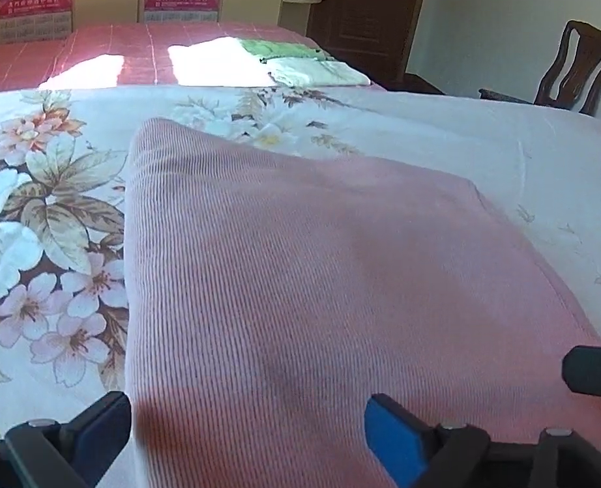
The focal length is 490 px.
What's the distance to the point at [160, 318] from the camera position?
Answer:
6.4 inches
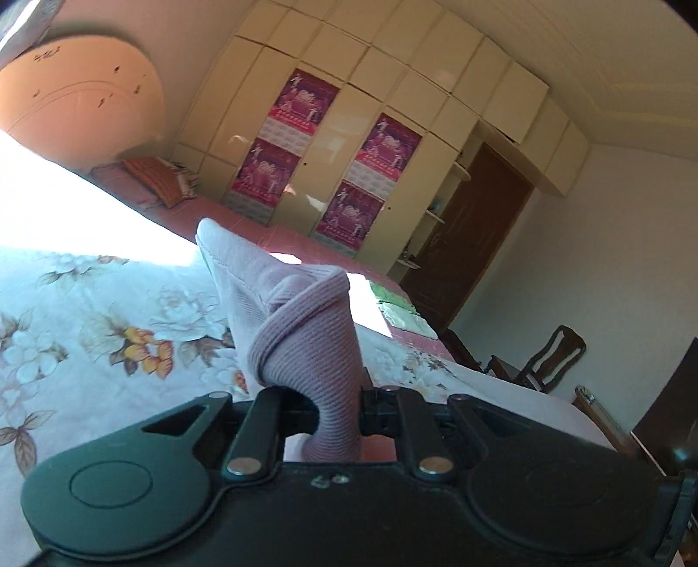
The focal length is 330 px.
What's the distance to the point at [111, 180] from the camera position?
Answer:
47.4 inches
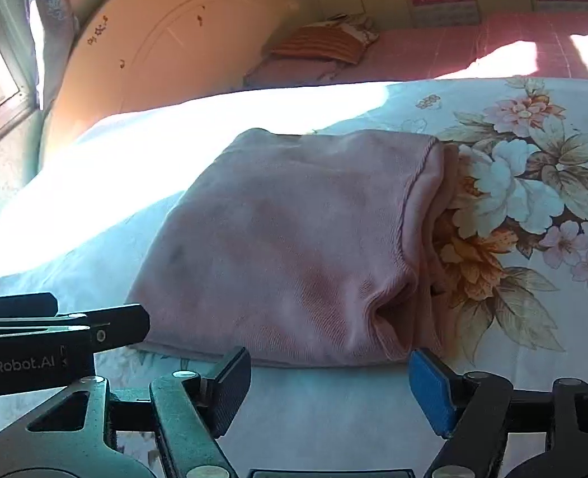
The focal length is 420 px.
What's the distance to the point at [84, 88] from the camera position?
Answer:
41.7 inches
